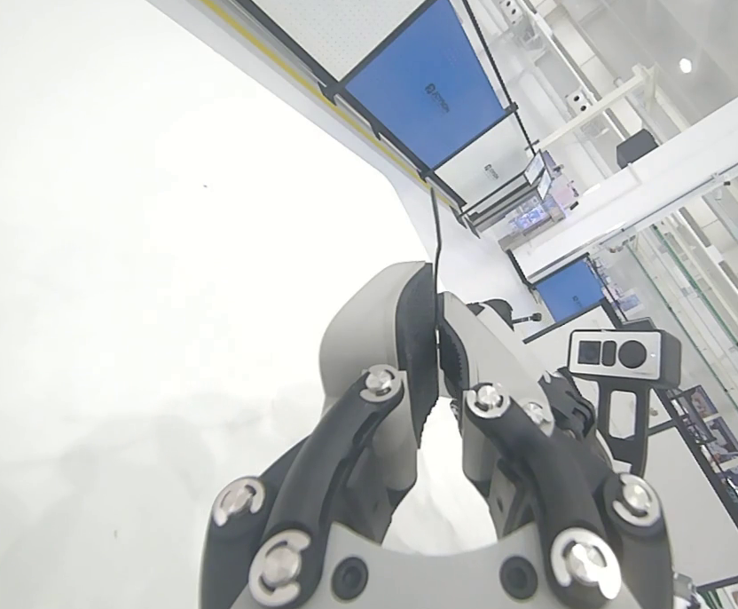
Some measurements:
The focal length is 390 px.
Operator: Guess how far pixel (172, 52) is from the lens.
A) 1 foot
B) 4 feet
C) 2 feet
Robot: A) 1 foot
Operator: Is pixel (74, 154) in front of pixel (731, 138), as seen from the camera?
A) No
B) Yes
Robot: B) Yes
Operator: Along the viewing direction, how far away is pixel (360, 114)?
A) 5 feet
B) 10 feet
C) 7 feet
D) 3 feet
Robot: C) 7 feet
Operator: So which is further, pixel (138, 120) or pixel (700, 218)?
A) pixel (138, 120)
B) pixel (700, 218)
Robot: B) pixel (700, 218)
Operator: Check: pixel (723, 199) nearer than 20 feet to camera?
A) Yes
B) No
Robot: A) Yes
